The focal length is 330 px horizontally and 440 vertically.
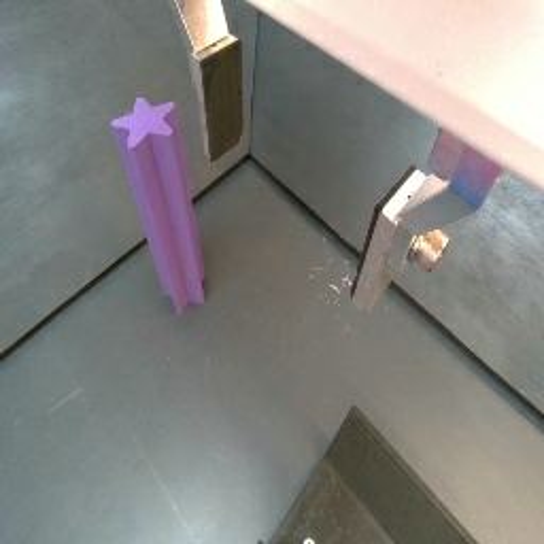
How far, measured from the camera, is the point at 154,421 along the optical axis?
0.28 meters

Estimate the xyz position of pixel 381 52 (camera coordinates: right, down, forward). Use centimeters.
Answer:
(2.4, -3.5, 7.0)

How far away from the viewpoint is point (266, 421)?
282 mm

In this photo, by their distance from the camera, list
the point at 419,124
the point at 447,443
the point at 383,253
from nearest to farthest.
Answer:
1. the point at 383,253
2. the point at 447,443
3. the point at 419,124

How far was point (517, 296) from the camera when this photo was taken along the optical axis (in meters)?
0.28

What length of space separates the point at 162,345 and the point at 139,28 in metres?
0.25

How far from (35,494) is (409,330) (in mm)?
336

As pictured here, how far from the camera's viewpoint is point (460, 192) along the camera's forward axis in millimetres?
93

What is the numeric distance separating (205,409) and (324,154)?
0.24 metres

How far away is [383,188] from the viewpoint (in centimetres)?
34.2

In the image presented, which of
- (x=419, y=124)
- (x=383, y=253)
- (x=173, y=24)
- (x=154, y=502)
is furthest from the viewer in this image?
(x=173, y=24)

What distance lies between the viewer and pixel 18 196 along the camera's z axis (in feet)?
0.99

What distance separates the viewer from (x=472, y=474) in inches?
10.32

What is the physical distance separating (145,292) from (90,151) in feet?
0.39

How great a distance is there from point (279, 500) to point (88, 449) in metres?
0.16

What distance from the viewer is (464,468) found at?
264 mm

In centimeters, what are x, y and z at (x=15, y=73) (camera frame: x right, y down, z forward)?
(-22.6, -13.7, 29.9)

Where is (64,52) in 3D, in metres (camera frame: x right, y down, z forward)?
(-0.194, -0.161, 0.318)

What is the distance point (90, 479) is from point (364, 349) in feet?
0.81

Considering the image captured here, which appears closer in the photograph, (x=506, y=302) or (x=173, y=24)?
(x=506, y=302)

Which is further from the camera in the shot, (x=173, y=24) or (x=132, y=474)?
(x=173, y=24)

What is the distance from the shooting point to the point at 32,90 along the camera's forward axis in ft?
1.00

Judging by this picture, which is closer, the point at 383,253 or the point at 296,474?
the point at 383,253
